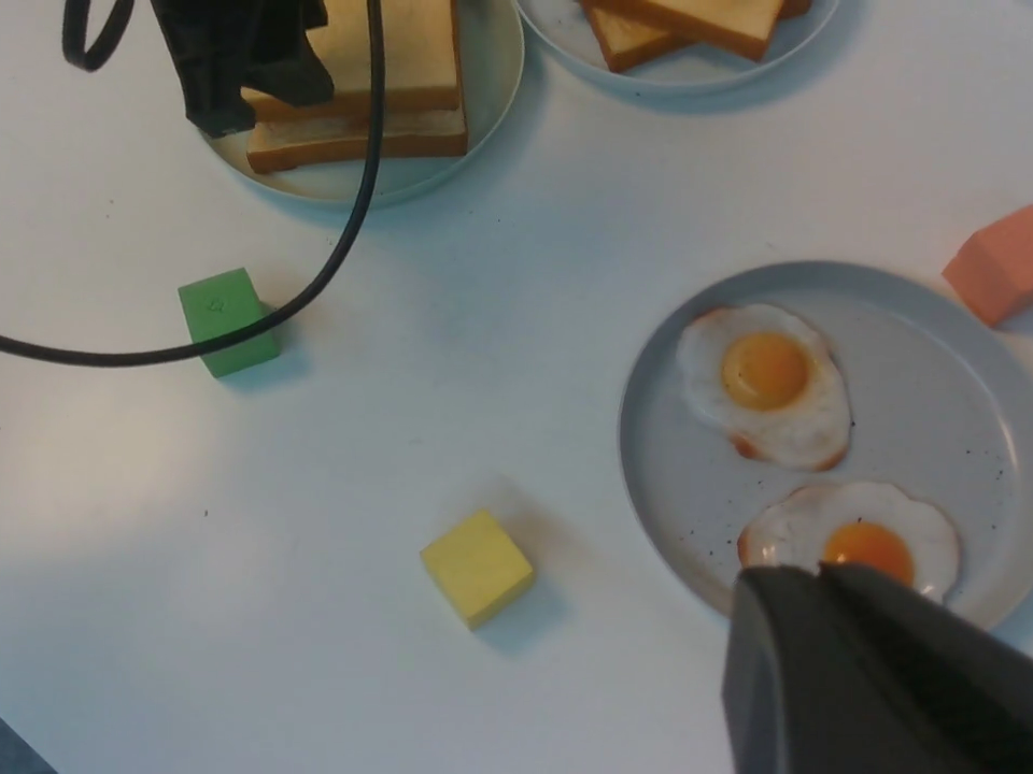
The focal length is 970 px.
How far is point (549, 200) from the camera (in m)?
0.512
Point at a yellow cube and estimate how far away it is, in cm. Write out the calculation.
Position in the image: (480, 571)
Edges: (451, 530), (506, 605)
Span in pixels = √((506 - 451)² + (605 - 530)²) = 93 px
Actual span ≈ 3.9 cm
Depth = focal length · actual span / span in pixels = 970 · 3.9 / 93 = 40.7 cm
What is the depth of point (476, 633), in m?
0.430
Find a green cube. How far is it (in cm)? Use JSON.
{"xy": [222, 307], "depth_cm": 45.6}
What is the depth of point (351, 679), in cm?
42.7
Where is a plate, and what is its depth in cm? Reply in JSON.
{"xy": [953, 431], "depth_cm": 44.4}
